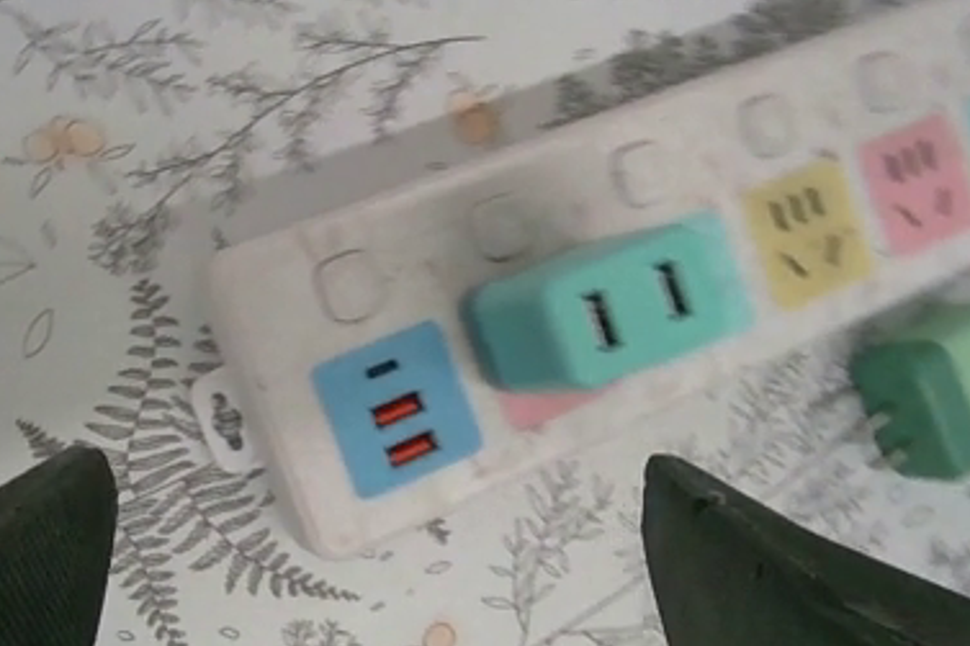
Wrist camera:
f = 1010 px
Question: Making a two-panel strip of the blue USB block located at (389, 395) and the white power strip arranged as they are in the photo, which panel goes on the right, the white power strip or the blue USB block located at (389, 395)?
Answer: the white power strip

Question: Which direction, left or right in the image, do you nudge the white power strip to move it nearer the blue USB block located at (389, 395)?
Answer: left

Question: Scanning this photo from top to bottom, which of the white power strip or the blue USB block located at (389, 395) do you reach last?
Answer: the blue USB block

